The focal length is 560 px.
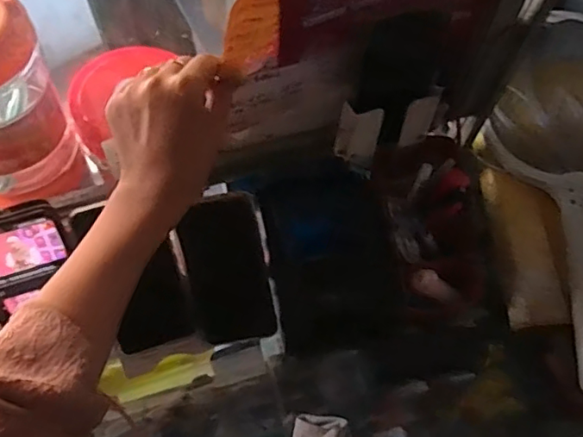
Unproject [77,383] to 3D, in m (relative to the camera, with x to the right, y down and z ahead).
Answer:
(-0.127, 0.098, 0.337)

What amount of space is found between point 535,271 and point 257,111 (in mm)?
342

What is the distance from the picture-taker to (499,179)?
0.651m

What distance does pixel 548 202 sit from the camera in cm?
61.9

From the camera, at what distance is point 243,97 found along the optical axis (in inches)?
18.87

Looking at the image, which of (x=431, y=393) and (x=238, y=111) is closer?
(x=238, y=111)

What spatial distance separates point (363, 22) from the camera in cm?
45.3

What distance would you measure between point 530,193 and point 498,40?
19.6 centimetres

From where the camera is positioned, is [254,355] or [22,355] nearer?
[22,355]

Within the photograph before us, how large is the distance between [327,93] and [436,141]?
0.169 meters

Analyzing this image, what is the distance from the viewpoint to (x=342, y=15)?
439mm

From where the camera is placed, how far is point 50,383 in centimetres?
32.9

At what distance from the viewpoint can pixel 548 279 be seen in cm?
58.5

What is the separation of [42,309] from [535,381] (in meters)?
0.560

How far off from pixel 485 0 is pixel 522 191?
9.75 inches

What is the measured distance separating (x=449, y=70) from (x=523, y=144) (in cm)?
18.5

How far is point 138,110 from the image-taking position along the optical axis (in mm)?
393

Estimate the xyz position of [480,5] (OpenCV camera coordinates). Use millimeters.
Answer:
(165, -185, 476)

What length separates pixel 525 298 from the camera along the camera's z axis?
0.581 metres

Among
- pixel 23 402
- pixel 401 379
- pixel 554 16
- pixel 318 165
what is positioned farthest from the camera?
pixel 554 16

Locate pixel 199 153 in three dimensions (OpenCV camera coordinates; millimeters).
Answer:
(-66, -47, 404)

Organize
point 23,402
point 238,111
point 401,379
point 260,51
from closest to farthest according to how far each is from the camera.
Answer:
1. point 23,402
2. point 260,51
3. point 238,111
4. point 401,379

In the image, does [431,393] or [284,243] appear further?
[431,393]
